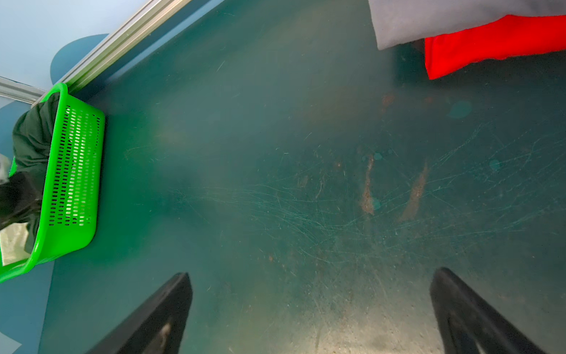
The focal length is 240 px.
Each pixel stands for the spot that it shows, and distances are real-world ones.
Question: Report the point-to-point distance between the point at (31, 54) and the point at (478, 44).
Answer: ~84.6 cm

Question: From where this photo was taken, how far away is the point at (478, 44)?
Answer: ~17.4 cm

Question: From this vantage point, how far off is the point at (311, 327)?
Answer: ~26.6 cm

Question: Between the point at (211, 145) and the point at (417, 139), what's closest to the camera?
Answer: the point at (417, 139)

